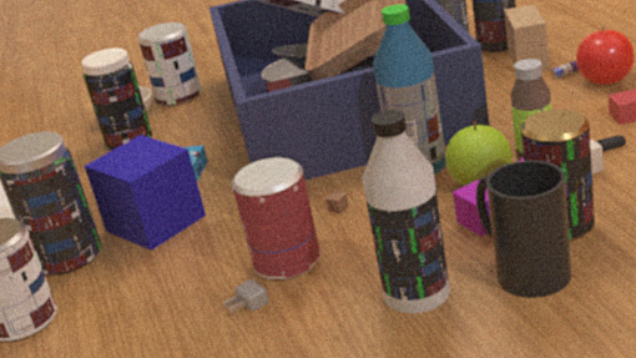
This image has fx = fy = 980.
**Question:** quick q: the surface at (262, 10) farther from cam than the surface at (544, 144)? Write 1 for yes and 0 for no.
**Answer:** 1

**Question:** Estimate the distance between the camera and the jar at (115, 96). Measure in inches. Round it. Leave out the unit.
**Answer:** 53

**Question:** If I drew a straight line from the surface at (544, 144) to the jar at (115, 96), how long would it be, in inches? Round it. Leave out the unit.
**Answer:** 25

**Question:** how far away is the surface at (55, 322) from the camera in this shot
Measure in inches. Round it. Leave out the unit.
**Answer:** 41

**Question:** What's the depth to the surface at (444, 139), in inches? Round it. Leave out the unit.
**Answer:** 48

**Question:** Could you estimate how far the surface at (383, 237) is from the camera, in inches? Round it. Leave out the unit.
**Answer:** 36

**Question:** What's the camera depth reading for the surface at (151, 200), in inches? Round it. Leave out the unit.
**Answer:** 44

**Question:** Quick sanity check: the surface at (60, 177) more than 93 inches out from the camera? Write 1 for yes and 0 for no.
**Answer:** 0

